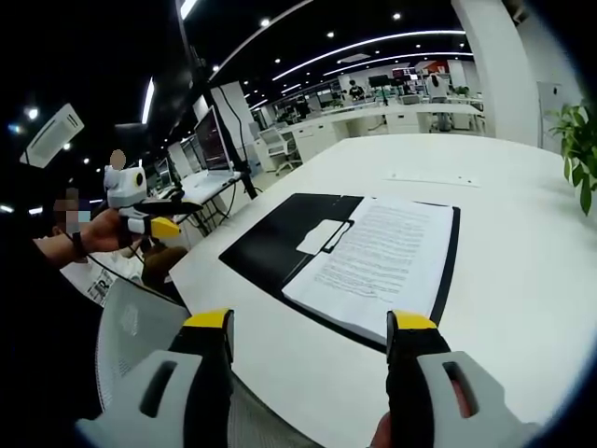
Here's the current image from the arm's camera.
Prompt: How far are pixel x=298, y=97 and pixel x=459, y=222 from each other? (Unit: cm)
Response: approx 578 cm

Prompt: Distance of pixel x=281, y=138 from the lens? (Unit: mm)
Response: Pixel x=281, y=138 sits about 3049 mm away.

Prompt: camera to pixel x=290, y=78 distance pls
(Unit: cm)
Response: Looks like 456 cm.

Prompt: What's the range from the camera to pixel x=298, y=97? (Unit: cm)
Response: I'd say 471 cm.

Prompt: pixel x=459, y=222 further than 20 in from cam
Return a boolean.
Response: False

